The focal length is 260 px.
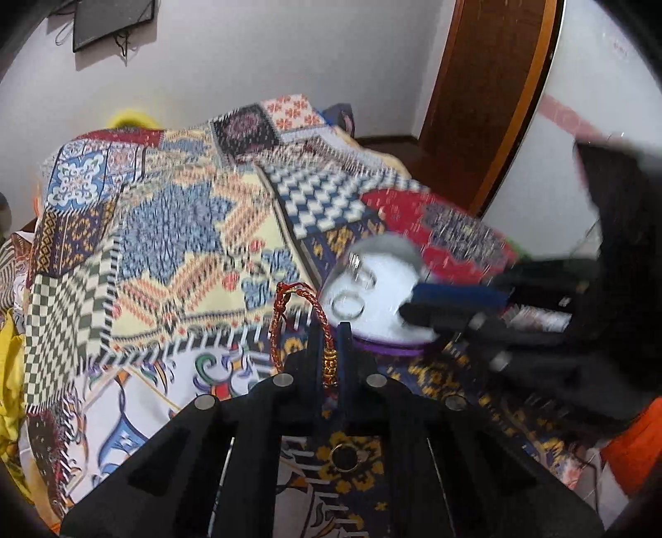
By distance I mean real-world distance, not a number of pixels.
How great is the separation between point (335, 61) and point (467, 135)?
105.7 centimetres

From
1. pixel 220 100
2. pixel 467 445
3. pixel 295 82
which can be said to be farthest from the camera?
pixel 295 82

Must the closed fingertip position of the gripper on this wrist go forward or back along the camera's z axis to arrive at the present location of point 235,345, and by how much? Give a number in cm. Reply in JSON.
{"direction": "forward", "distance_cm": 2.9}

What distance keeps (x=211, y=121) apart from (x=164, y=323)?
2.146ft

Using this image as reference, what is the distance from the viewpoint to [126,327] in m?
0.14

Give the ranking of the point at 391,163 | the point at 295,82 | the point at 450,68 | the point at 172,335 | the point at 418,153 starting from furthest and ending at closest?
the point at 418,153 → the point at 450,68 → the point at 295,82 → the point at 391,163 → the point at 172,335

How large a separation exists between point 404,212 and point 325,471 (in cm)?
25.1

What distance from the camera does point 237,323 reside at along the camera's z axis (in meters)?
0.17

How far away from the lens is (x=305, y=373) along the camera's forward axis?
0.287ft

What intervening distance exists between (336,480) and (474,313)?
120mm

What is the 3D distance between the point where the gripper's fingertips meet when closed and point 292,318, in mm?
60

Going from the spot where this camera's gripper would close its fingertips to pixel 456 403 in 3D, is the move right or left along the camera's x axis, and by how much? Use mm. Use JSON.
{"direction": "right", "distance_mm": 40}

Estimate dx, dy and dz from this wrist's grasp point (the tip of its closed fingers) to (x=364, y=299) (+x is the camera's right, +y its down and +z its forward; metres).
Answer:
(0.023, -0.012, 0.043)

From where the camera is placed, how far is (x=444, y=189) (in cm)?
155.8

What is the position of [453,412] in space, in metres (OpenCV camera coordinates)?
(0.037, 0.045, 0.062)

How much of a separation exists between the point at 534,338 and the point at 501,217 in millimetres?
1220

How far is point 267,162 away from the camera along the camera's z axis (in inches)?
17.92

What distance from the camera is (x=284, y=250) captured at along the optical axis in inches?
8.74

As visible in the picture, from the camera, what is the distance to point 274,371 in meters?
0.15

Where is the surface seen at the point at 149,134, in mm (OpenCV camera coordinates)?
(-462, -335, 453)

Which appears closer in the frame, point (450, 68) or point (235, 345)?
point (235, 345)

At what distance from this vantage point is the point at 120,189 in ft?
1.01

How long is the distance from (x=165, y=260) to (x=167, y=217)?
2.21 inches

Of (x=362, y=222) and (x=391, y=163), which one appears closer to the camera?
(x=362, y=222)

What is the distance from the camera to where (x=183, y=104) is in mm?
881

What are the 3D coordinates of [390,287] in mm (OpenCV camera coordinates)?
(43, 15, 183)

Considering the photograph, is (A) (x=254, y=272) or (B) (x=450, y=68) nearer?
(A) (x=254, y=272)
